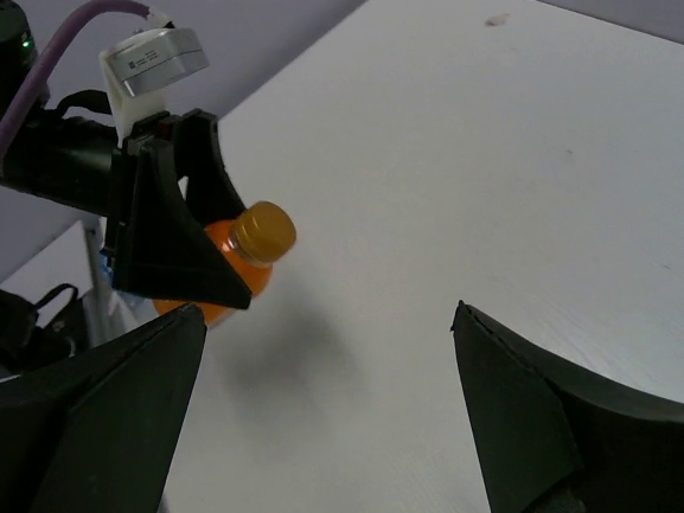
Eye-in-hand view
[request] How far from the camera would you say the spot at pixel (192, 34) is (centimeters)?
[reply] 27.8cm
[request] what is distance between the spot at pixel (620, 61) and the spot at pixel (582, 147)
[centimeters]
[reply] 12.4cm
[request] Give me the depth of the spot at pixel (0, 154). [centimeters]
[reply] 25.8cm
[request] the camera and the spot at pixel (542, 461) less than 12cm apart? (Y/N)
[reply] Y
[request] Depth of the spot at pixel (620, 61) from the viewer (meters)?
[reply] 0.494m
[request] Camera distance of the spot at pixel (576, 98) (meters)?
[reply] 0.493m
